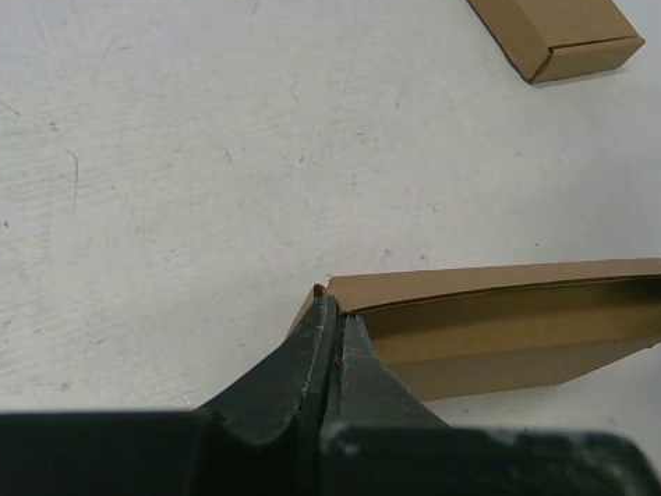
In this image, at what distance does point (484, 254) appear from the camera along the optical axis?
0.900ft

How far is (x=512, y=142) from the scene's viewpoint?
0.313 m

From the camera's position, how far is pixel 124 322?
223mm

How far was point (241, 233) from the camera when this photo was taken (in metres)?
0.251

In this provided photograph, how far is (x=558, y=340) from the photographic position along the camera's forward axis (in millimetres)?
166

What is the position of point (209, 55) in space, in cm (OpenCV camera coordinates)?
(-6.4, -10.3, 29.5)

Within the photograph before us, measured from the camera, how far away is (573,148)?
1.056ft

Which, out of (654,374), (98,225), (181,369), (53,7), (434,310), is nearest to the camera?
(434,310)

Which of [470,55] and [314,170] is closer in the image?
[314,170]

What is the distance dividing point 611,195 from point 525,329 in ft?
0.618

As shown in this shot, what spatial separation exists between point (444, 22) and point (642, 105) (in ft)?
0.469

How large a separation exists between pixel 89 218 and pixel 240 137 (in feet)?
0.265

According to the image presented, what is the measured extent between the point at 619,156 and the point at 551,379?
0.177 m

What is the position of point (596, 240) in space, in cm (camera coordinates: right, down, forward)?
(14.5, -0.4, 29.3)

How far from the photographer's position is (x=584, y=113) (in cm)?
33.8

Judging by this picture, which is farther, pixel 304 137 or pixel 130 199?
pixel 304 137

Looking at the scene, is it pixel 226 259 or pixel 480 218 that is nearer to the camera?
pixel 226 259

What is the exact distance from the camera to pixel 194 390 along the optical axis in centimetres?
21.6

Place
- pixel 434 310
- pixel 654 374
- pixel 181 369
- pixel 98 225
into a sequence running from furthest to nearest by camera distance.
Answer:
1. pixel 654 374
2. pixel 98 225
3. pixel 181 369
4. pixel 434 310

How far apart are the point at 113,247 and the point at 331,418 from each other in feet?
0.612

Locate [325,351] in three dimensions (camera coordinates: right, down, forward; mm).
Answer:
(-1, 20, 106)

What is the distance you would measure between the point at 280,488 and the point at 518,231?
0.848 feet

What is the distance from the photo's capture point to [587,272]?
6.62 inches
